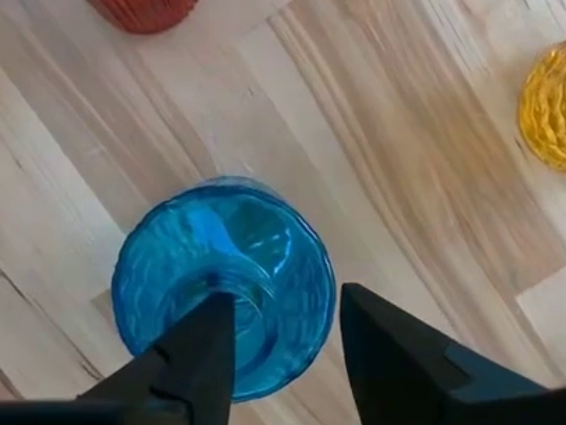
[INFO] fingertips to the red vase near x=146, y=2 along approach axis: 8 cm
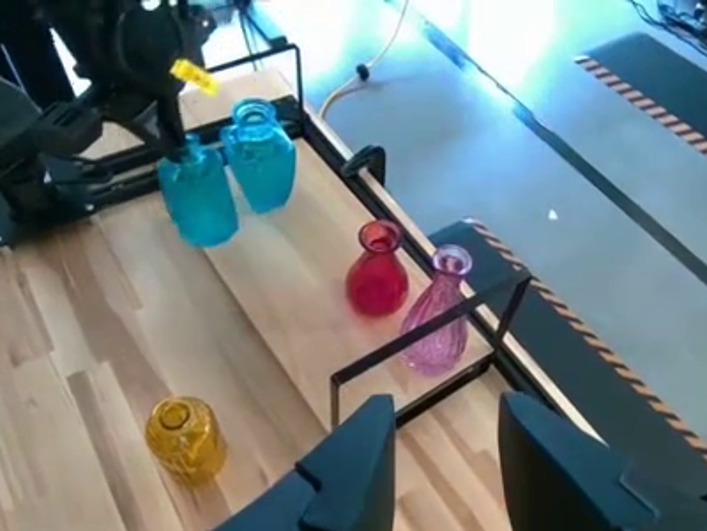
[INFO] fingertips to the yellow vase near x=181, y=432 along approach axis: 32 cm
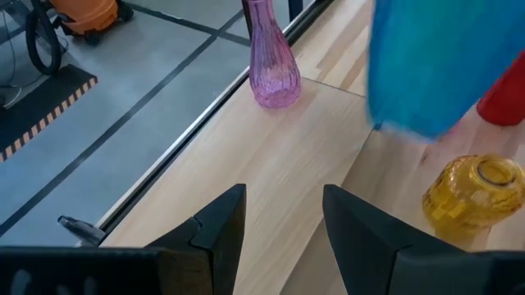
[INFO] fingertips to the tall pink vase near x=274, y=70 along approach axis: 24 cm
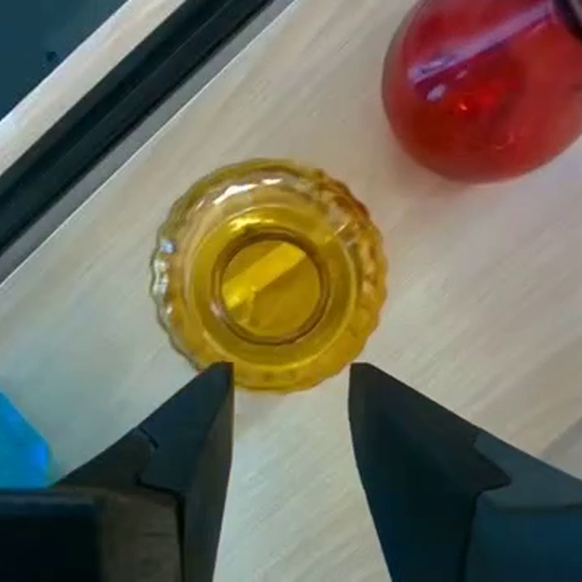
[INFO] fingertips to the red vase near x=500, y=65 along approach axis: 6 cm
